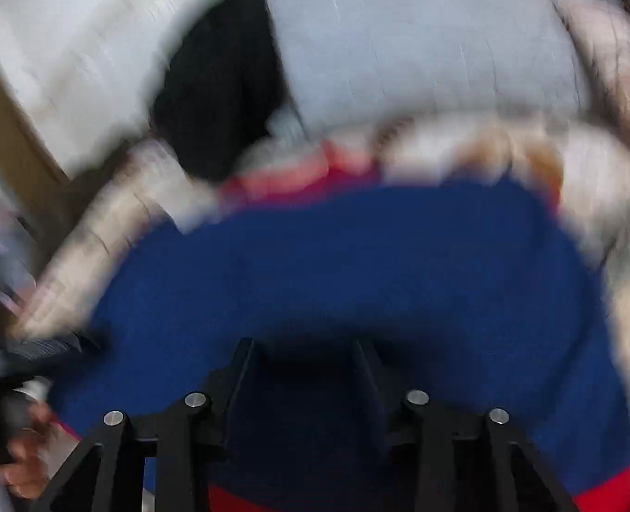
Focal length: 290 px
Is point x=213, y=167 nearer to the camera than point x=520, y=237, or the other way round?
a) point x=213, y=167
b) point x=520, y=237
b) point x=520, y=237
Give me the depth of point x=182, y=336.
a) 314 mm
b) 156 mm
b) 156 mm
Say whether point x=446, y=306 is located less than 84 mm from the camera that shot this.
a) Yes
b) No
b) No
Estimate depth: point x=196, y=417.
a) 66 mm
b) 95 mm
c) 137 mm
a) 66 mm
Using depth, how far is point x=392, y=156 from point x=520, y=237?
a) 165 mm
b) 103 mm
a) 165 mm
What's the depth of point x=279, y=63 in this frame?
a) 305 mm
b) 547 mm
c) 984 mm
a) 305 mm
